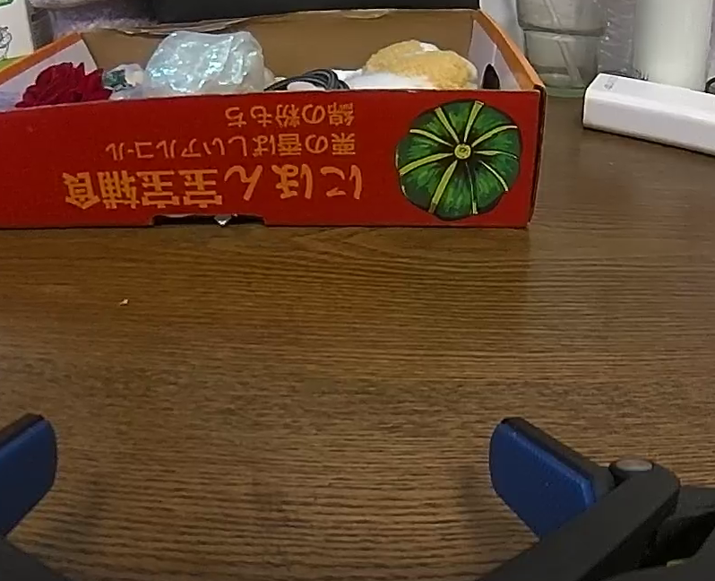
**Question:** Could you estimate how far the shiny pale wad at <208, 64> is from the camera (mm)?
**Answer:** roughly 338 mm

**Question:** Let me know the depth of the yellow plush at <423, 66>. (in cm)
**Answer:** roughly 38.2 cm

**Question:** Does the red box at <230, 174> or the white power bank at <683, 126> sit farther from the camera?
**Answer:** the white power bank

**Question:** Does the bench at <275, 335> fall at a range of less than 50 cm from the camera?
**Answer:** yep

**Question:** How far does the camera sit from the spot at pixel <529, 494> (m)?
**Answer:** roughly 0.120 m

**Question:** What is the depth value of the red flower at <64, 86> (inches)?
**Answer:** roughly 13.8 in

